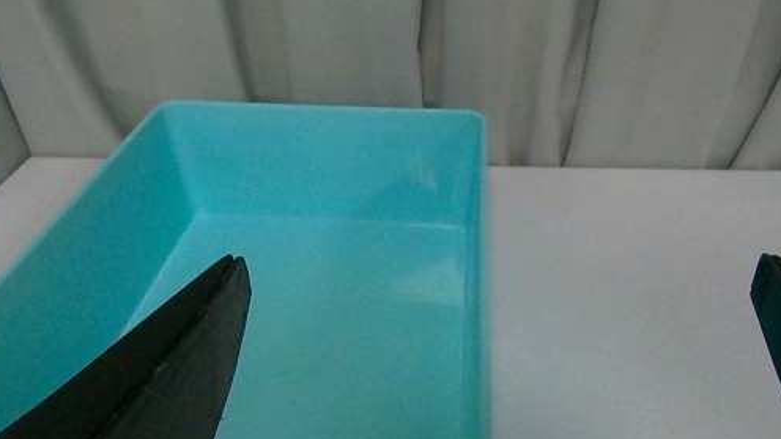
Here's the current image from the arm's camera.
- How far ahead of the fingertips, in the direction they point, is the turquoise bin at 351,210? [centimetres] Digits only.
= 32.0
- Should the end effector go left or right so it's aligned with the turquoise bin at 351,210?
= left
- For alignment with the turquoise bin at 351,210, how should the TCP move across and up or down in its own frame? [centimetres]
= left: 7.3, down: 23.4
